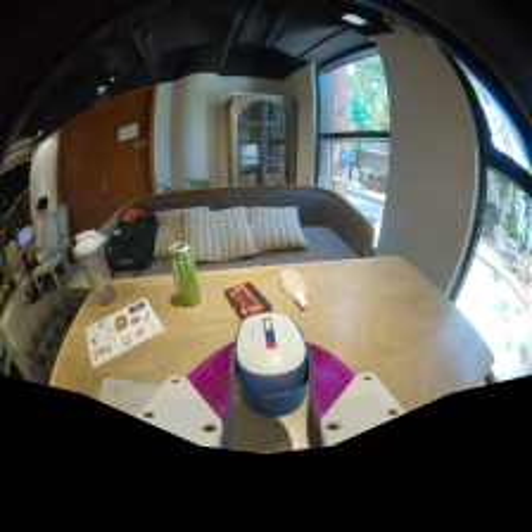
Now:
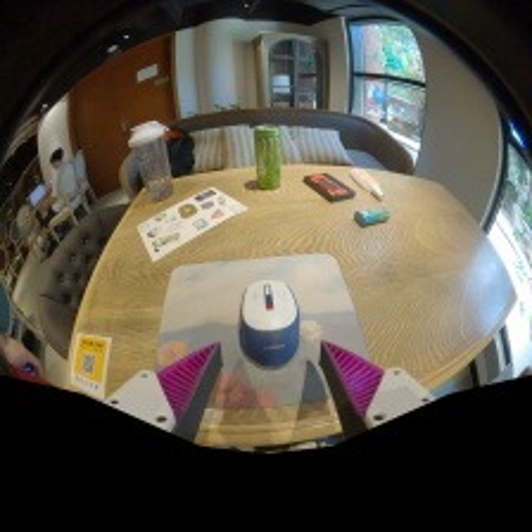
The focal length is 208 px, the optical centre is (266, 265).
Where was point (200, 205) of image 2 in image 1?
[130, 319]
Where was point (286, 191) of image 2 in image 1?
[204, 308]
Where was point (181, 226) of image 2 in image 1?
[114, 339]
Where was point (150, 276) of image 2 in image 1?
[90, 379]
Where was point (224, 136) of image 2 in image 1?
[183, 220]
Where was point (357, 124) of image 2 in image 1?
[318, 197]
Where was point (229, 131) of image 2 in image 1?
[188, 215]
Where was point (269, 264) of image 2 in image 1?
[167, 391]
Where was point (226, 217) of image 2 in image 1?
[146, 337]
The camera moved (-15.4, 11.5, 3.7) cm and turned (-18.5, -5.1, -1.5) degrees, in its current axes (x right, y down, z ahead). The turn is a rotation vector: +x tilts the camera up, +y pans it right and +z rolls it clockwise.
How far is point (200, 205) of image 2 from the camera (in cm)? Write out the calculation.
Match in image 1: (130, 319)
Lens distortion: too large to triangulate
Depth ≈ 44.3 cm
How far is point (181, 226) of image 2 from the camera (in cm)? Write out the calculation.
Match in image 1: (114, 339)
Lens distortion: too large to triangulate
Depth ≈ 39.2 cm
